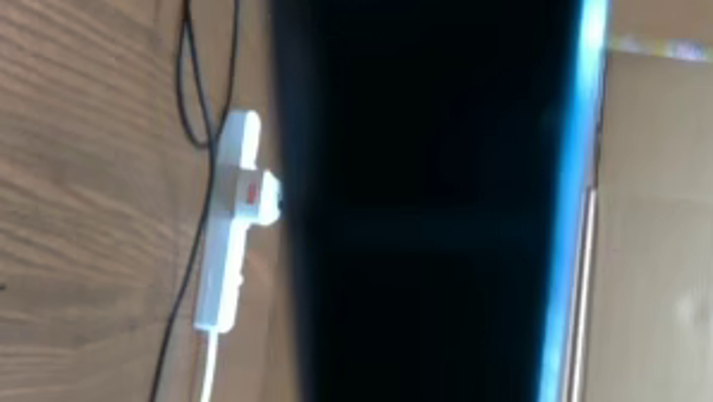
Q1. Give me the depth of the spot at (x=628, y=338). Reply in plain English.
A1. The estimated depth of the spot at (x=628, y=338) from the camera is 1.098 meters.

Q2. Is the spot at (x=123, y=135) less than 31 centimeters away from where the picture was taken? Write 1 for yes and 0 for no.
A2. 0

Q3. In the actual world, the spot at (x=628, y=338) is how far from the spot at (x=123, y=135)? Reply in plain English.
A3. The estimated distance from the spot at (x=123, y=135) to the spot at (x=628, y=338) is 0.840 meters.

